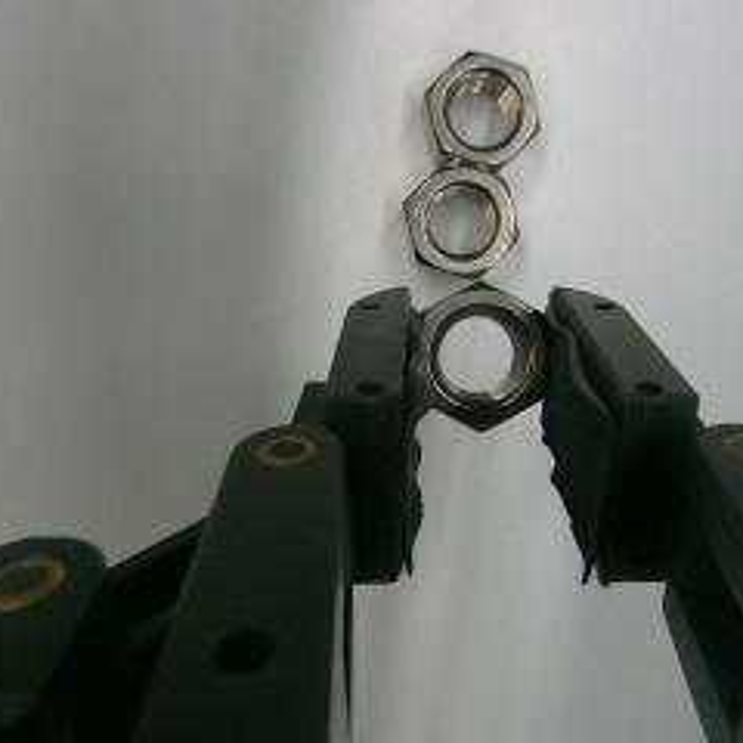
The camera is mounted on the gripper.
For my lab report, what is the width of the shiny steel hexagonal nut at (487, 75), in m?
~0.022 m.
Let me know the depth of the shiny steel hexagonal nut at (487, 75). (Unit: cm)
~13.2 cm.
